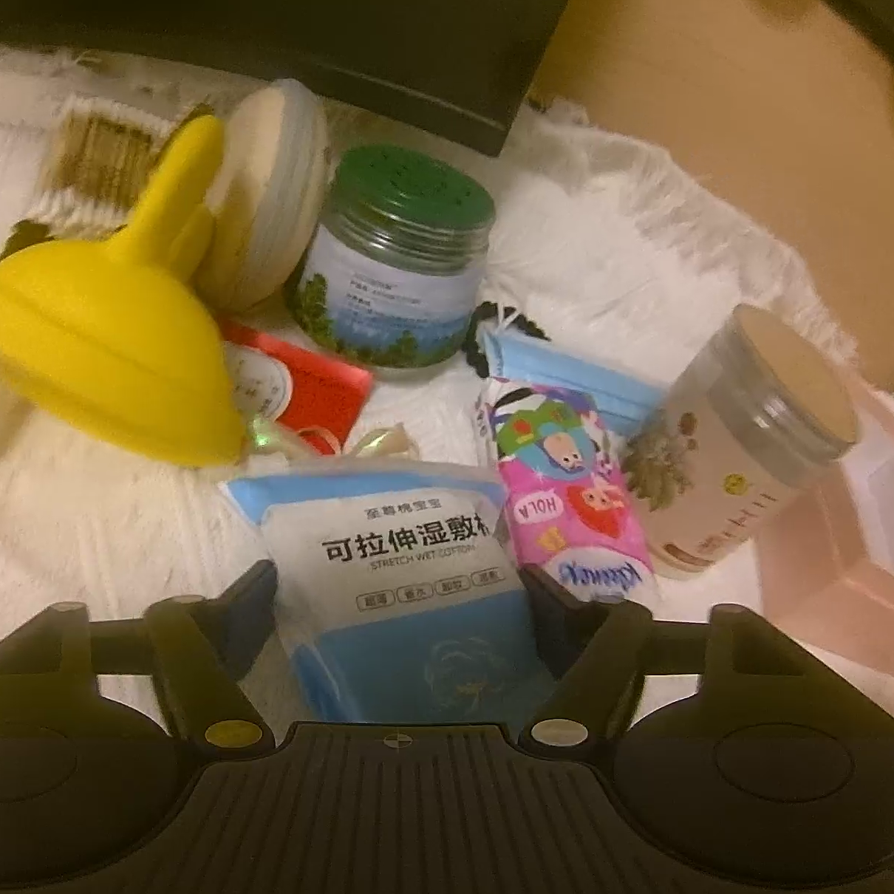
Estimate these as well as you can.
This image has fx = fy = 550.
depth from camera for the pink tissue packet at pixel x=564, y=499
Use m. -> ~0.195 m.
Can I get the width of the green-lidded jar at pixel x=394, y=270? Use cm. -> ~6.7 cm.
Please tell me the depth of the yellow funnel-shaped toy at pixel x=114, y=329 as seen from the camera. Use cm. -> ~12.7 cm.
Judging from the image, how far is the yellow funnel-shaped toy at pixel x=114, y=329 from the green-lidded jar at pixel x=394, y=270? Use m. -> ~0.103 m.
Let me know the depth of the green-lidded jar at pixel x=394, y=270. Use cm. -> ~19.3 cm.
